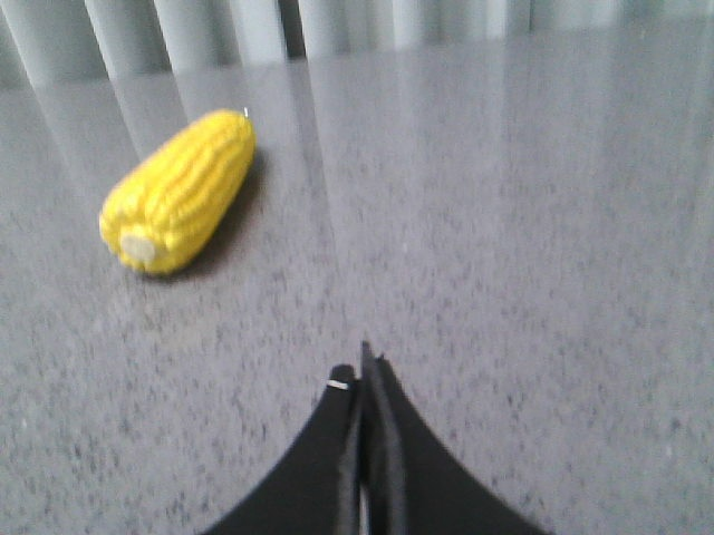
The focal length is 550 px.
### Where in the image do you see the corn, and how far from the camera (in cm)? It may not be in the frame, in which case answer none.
(179, 192), 28 centimetres

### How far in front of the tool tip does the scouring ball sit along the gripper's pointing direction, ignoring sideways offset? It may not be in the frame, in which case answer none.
none

